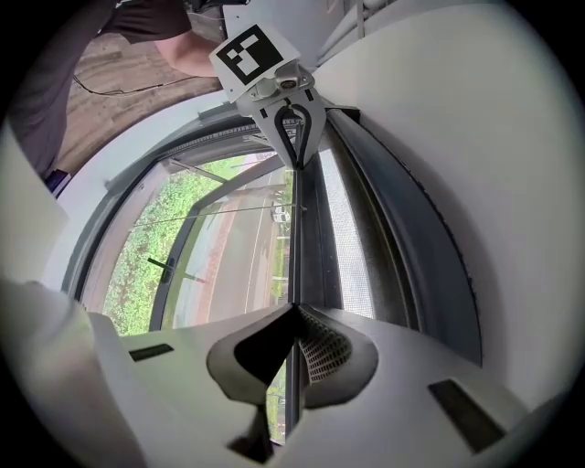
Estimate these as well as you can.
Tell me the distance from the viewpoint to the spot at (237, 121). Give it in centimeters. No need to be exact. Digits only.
36
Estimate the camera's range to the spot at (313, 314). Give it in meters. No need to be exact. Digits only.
0.09
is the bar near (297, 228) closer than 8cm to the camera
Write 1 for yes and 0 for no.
0
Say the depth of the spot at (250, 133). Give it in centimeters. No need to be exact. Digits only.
37
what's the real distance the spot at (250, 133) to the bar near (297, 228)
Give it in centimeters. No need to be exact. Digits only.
43
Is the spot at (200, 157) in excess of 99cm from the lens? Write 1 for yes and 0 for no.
0
